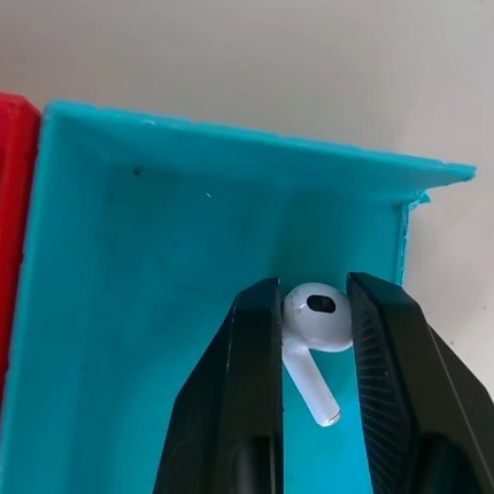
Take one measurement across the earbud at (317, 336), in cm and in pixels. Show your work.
Physical size ≈ 3.4 cm
Edge pixels: (317, 283), (317, 423)
Size in the image = 423 - 283 = 140 px
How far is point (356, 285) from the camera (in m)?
0.089
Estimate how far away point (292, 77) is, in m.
0.113
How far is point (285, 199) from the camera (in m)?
0.111
